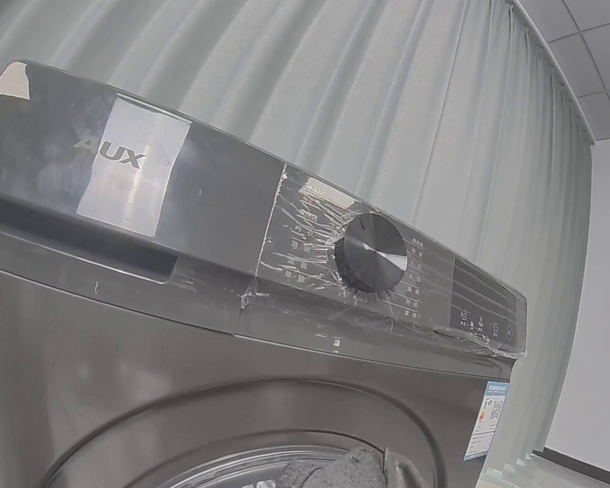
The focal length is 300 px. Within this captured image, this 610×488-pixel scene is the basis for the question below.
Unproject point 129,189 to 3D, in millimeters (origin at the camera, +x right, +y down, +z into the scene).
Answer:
(-101, -33, 167)

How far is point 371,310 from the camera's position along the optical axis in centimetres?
22.0

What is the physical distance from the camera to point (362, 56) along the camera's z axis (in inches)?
36.75

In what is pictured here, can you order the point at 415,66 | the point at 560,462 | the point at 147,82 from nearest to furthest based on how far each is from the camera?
the point at 147,82 → the point at 415,66 → the point at 560,462

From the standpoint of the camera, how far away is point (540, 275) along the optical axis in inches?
53.02

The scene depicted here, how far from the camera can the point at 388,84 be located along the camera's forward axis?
970 millimetres

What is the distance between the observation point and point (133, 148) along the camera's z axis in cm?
17.3

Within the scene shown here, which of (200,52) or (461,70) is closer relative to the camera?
(200,52)

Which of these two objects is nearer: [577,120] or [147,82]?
[147,82]

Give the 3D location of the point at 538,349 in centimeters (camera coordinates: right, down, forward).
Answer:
(138.4, 59.9, 135.5)

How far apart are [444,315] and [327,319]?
0.404 ft

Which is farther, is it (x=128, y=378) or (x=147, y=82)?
(x=147, y=82)

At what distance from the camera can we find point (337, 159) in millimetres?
859

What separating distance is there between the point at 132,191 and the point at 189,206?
1.35 inches

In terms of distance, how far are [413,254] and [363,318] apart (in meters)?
0.079

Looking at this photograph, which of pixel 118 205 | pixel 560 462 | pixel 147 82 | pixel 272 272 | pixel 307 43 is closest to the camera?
pixel 118 205

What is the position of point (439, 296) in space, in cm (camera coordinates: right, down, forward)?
(12.5, 4.7, 25.8)

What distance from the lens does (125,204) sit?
0.538ft

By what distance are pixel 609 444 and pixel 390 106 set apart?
2562 millimetres

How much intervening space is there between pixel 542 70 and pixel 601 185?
1180mm

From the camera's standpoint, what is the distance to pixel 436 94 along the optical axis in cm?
107.1

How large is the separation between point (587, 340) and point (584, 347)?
0.189 ft

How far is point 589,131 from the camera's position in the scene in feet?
6.380
